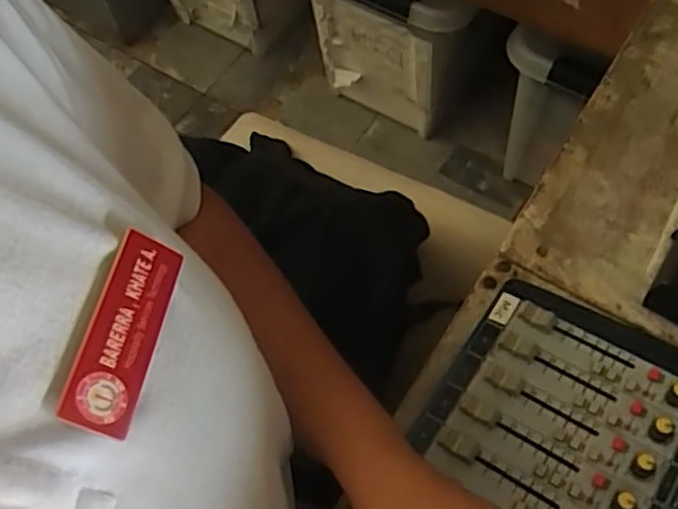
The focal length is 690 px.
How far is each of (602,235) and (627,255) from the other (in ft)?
0.07

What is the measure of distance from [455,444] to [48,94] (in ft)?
0.96

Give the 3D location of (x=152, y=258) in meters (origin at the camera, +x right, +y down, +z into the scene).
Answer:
(-0.063, 0.001, 0.232)

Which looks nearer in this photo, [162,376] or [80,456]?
[80,456]

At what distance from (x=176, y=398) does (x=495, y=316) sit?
0.28m

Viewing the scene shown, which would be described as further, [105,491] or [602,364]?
[602,364]

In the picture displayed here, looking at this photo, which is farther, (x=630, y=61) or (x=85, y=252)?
(x=630, y=61)

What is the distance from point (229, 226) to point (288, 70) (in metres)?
1.44

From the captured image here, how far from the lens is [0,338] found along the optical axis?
19.2cm

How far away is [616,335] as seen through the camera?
436mm

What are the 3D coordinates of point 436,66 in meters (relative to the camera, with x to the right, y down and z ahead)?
(0.205, -0.396, 1.447)

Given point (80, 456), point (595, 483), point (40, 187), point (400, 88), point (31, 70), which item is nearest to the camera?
point (80, 456)

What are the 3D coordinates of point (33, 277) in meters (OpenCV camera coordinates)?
(-0.091, 0.007, 0.204)

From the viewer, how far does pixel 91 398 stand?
0.653 ft

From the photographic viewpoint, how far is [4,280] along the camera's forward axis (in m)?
0.20

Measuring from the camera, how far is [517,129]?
1.35 metres

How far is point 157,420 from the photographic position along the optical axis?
0.21 m

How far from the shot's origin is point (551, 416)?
1.361 feet

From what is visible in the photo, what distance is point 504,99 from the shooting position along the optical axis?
1426 mm

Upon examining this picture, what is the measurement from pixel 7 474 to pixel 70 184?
9.5 cm

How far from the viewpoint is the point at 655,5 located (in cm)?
62.1

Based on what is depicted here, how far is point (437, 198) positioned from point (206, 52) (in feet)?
3.63

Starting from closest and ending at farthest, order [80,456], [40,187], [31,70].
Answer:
1. [80,456]
2. [40,187]
3. [31,70]
